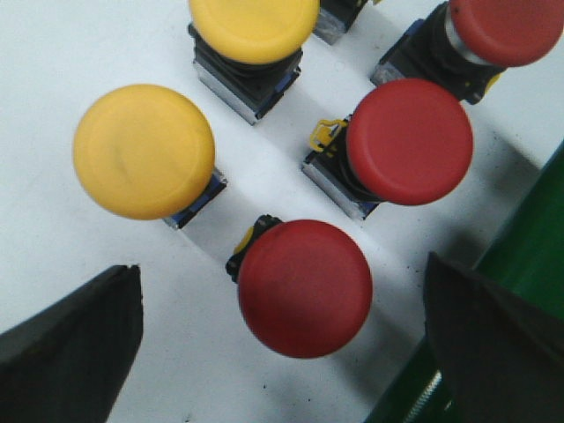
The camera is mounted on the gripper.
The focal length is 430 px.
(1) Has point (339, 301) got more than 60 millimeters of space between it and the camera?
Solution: Yes
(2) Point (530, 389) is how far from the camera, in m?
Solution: 0.070
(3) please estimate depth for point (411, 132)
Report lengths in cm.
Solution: 12.8
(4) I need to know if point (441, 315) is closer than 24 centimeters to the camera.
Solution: Yes
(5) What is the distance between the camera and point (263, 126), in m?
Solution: 0.199
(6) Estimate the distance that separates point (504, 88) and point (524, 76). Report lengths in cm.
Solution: 1.3
